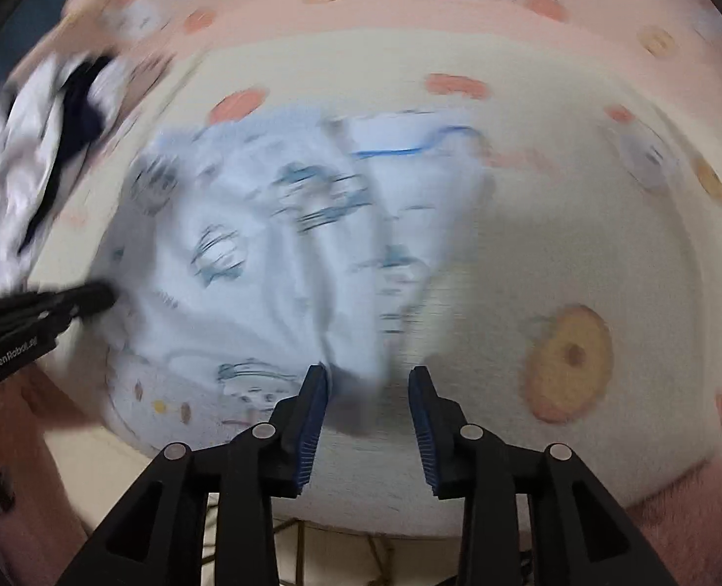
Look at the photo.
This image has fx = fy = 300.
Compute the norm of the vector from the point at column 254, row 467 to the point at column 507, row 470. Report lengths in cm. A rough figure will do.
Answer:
6 centimeters.
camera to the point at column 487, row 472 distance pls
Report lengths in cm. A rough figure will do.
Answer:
6 centimeters.
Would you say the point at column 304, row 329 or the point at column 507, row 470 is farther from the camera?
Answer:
The point at column 304, row 329.
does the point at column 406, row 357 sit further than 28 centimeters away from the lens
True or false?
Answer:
False.
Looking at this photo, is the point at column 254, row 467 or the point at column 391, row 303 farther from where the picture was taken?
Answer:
The point at column 391, row 303.
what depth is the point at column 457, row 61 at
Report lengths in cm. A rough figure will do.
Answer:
18 centimeters.
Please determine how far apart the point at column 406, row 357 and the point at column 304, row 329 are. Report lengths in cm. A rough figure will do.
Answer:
4 centimeters.
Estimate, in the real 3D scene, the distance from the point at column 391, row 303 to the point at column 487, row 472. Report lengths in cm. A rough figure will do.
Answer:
8 centimeters.
